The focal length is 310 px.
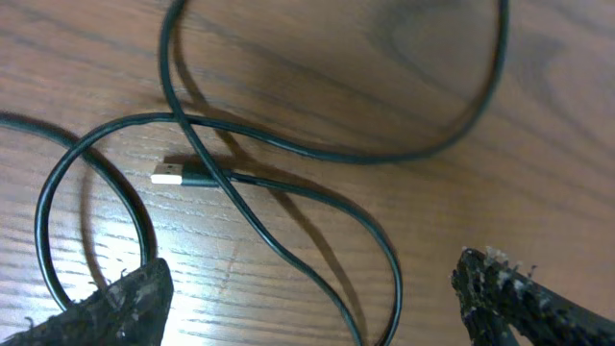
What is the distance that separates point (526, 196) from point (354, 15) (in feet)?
0.51

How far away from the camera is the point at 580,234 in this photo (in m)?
0.21

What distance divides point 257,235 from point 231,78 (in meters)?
0.08

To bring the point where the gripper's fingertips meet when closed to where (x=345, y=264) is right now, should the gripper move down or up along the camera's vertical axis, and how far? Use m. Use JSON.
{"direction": "down", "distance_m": 0.019}

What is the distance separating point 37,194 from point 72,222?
20 mm

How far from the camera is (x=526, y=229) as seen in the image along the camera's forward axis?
0.20 m

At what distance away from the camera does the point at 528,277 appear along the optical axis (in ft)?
0.68

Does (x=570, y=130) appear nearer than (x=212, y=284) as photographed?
No

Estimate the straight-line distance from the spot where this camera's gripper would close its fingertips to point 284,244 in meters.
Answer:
0.08

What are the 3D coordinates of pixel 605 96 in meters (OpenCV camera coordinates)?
(0.195, -0.049, 0.200)

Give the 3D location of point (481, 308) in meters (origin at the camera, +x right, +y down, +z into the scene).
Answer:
(0.042, 0.033, 0.074)

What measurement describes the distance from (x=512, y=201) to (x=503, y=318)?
0.16 metres

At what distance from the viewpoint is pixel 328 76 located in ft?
0.54

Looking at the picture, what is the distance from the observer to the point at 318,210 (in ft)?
0.57

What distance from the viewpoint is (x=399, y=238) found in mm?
185

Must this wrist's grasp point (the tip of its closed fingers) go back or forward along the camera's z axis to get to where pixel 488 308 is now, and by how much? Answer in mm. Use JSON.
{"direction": "back", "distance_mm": 23}

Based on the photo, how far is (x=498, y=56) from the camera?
18.2cm

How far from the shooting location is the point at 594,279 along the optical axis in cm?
21.8

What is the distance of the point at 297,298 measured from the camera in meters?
0.18

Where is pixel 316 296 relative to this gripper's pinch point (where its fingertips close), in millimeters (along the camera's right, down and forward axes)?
(7, 37, 85)

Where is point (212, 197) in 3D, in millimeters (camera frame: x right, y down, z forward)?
(-48, 13, 161)

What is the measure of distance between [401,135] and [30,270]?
0.20 meters

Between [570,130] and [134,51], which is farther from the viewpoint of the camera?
[570,130]

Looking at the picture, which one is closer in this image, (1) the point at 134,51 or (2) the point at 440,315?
(1) the point at 134,51

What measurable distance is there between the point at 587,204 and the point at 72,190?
1.015 feet

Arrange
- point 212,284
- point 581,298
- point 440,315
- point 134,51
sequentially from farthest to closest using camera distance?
point 581,298
point 440,315
point 212,284
point 134,51

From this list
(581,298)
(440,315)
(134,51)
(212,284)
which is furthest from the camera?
(581,298)
